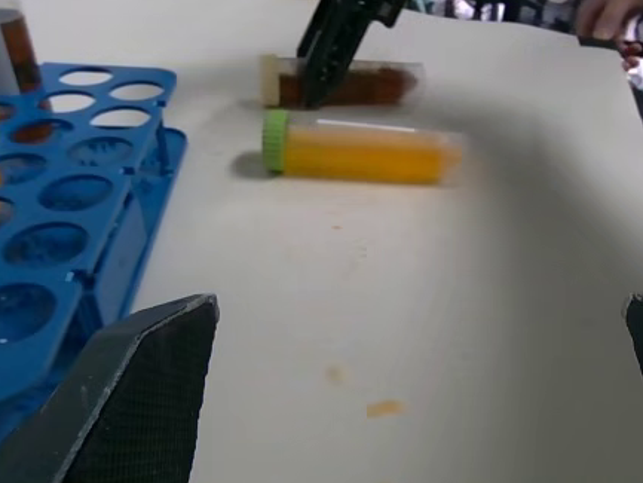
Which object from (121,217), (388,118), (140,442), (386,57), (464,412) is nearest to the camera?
(140,442)

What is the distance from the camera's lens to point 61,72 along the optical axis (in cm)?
33.9

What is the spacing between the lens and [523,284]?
0.874 feet

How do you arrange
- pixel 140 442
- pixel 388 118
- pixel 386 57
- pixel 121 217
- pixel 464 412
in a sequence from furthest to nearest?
pixel 386 57 > pixel 388 118 > pixel 121 217 > pixel 464 412 > pixel 140 442

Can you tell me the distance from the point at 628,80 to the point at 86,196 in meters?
0.478

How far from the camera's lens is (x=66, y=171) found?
253mm

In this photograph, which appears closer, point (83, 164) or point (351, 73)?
point (83, 164)

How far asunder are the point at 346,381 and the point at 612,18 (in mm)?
588

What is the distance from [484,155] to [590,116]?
0.121 meters

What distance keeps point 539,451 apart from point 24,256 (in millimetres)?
193

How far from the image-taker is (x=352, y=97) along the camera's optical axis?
41.9cm

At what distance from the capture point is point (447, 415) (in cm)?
20.5

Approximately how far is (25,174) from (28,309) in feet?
0.278

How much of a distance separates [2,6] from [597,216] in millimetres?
322

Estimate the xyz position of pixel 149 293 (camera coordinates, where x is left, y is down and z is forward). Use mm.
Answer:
(74, 23, 257)

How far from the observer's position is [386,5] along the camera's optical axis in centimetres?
37.4

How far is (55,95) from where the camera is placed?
0.319 meters

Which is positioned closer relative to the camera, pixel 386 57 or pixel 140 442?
pixel 140 442

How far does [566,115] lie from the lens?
0.430 metres

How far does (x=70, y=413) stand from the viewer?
6.4 centimetres

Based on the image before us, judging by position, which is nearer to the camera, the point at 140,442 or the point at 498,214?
the point at 140,442

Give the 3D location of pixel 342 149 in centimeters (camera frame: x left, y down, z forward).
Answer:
(-1.2, -5.2, 33.2)

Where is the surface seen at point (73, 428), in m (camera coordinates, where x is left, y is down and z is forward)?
(0.026, 0.019, 0.062)
